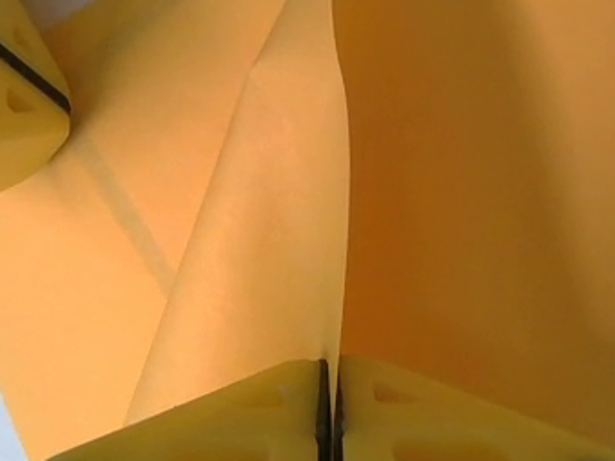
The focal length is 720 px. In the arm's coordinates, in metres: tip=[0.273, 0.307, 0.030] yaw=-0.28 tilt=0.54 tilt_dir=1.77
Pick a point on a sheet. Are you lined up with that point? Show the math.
Sheet: at (606, 53)
Spot straight below the gripper: (360, 357)
Gap right in the picture ~ 0.036 m
Gap up in the picture ~ 0.045 m
Picture right, in the arm's axes = (cos(yaw), sin(yaw)) = (cos(-0.28), sin(-0.28)) = (0.961, -0.276)
Picture up, in the arm's axes = (-sin(yaw), cos(yaw)) = (0.276, 0.961)
Move = gap right * picture right + gap up * picture up = 0.036 * (0.961, -0.276) + 0.045 * (0.276, 0.961) = (0.047, 0.033) m
New position = tip + move = (0.273, 0.307) + (0.047, 0.033) = (0.320, 0.340) m
Distance to move = sqrt(0.047**2 + 0.033**2) = 0.057 m
Lined up (within 0.02 m)? 0.057 >= 0.02, so no
